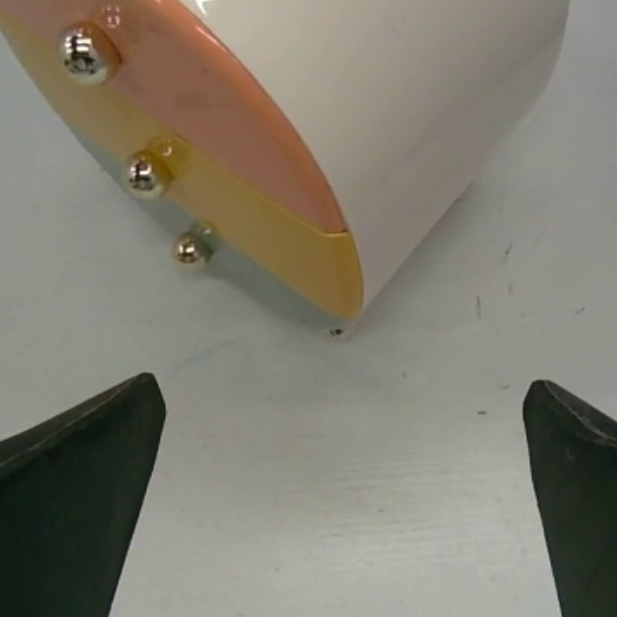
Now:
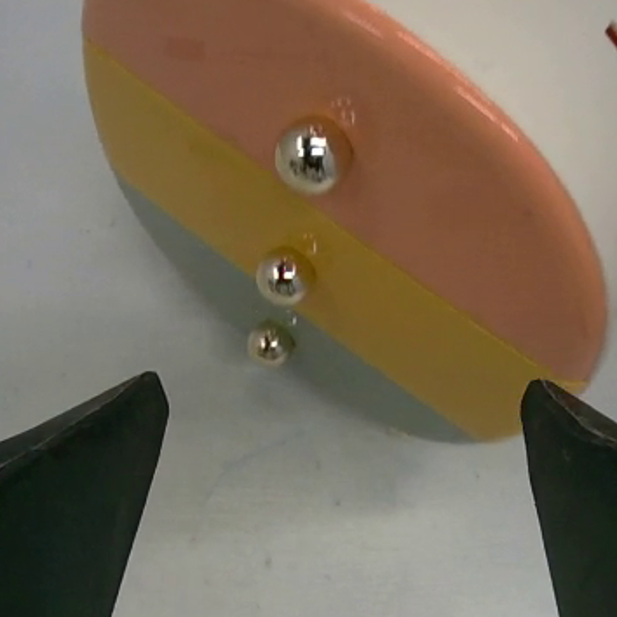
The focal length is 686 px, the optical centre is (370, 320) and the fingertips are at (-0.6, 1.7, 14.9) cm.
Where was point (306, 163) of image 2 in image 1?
[79, 60]
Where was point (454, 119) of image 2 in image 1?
[141, 4]
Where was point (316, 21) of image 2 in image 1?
out of view
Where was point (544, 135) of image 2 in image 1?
[211, 5]
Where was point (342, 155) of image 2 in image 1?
[106, 51]
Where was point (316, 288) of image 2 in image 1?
[172, 183]
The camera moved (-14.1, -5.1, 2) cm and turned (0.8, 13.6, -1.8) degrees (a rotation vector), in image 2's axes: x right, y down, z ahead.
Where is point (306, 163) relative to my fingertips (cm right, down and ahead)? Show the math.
In image 1: (79, 60)
Lens distortion: small
Without the rotation = (79, 60) rotated by (-0.8, -13.6, 1.8) degrees = (-127, 21)
Parallax in x = -127 − 306 = -433 px
Pixels from centre = -127 − 370 = -497 px
Depth = (focal length × move right − pixels from centre × move ahead) ÷ parallax = (686 × (-14.1) − (-497) × 2) ÷ (-433) = (-9672.6 − (-994)) ÷ (-433) = -8678.6 ÷ (-433) = 20.0 cm
Right of the camera = (x − centre x) × depth ÷ focal length = (306 − 370) × 20.0 ÷ 686 = -1.9 cm
Down from the camera = (y − centre y) × depth ÷ focal length = (163 − 320) × 20.0 ÷ 686 = -4.6 cm
Offset = (right, down, depth) − fingertips = (-1.9, -4.6, 20.0) − (-0.6, 1.7, 14.9) = (-1.3, -6.3, 5.1) cm
Would the fingertips close on that exact spot? no
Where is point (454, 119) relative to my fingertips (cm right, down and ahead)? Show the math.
In image 1: (141, 4)
Lens distortion: small
Without the rotation = (141, 4) rotated by (-0.8, -13.6, 1.8) degrees = (-45, -31)
Parallax in x = -45 − 454 = -499 px
Pixels from centre = -45 − 370 = -415 px
Depth = (focal length × move right − pixels from centre × move ahead) ÷ parallax = (686 × (-14.1) − (-415) × 2) ÷ (-499) = (-9672.6 − (-830)) ÷ (-499) = -8842.6 ÷ (-499) = 17.7 cm
Right of the camera = (x − centre x) × depth ÷ focal length = (454 − 370) × 17.7 ÷ 686 = 2.2 cm
Down from the camera = (y − centre y) × depth ÷ focal length = (119 − 320) × 17.7 ÷ 686 = -5.2 cm
Offset = (right, down, depth) − fingertips = (2.2, -5.2, 17.7) − (-0.6, 1.7, 14.9) = (2.8, -6.9, 2.8) cm
Would the fingertips close on that exact spot? no
